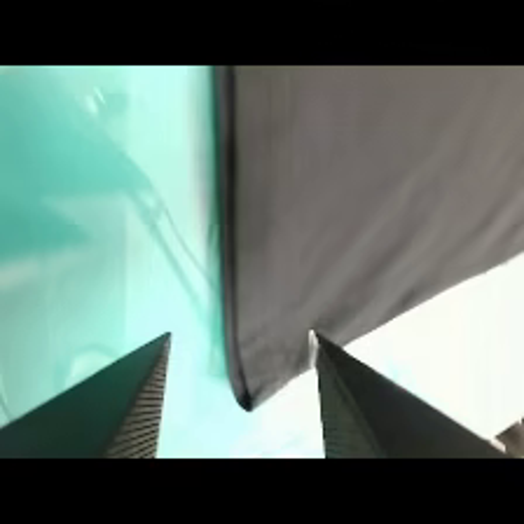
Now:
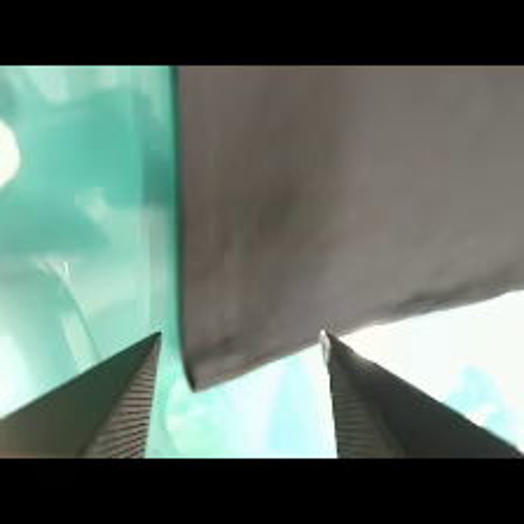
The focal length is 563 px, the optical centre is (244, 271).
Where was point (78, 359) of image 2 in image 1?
out of view
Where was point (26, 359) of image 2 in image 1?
out of view
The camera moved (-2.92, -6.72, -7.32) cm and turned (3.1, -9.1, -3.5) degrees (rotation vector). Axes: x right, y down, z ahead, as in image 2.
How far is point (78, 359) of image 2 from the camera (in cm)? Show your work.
Match in image 1: out of view, so can't triangulate
Depth: about 22.8 cm
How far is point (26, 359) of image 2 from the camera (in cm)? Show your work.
Match in image 1: out of view, so can't triangulate
Depth: about 21.9 cm
